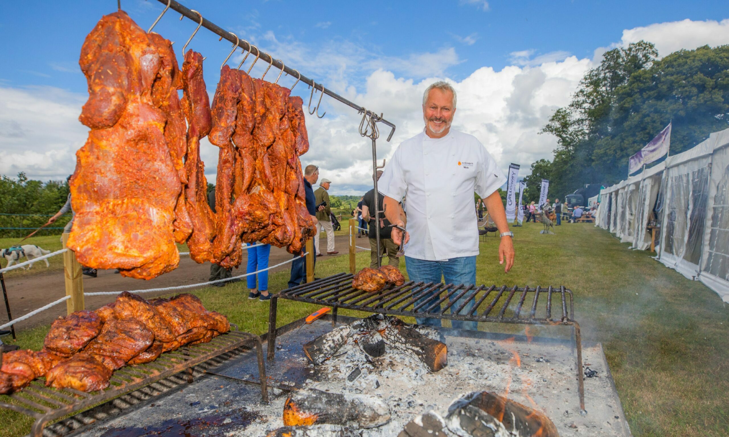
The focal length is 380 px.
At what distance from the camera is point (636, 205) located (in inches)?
572

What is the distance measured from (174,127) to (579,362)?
10.1 feet

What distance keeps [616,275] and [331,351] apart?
8.40m

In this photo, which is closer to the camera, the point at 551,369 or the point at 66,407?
the point at 66,407

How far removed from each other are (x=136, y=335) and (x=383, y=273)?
1995 millimetres

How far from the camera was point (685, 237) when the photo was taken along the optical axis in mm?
8930

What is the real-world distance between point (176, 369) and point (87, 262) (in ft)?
2.38

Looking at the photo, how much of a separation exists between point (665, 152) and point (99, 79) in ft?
47.0

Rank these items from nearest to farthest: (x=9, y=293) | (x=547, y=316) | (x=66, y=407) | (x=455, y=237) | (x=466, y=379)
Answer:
(x=66, y=407) < (x=547, y=316) < (x=466, y=379) < (x=455, y=237) < (x=9, y=293)

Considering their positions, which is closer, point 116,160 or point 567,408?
point 116,160

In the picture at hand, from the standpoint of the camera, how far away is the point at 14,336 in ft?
16.4

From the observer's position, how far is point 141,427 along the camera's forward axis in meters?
2.53

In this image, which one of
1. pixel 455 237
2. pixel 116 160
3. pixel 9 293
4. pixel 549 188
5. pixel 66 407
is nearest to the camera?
pixel 66 407

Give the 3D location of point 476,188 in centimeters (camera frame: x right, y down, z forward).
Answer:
(116, -31, 397)

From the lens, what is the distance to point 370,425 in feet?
7.73

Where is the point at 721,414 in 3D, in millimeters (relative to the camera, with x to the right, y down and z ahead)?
(2966, 1630, 3174)

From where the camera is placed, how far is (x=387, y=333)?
359cm

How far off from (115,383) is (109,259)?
2.12 ft

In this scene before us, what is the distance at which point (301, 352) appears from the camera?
3.79 metres

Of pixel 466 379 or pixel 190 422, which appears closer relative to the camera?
pixel 190 422

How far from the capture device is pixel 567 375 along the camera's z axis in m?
3.15

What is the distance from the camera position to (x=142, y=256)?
207 centimetres

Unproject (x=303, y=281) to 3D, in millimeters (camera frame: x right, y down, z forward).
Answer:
(-1208, 1248, 7598)
